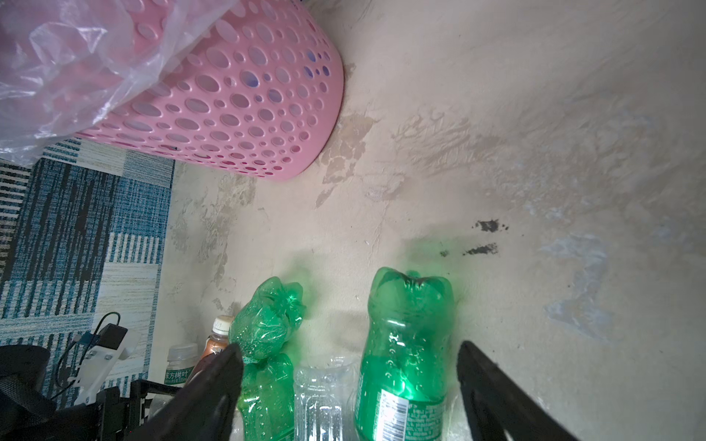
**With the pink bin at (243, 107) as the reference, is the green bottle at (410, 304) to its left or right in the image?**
right

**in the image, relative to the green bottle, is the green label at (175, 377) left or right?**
left

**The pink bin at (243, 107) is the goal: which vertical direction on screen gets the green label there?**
up

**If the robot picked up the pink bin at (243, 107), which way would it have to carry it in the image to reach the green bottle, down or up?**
down

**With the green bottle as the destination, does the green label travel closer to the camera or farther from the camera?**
closer

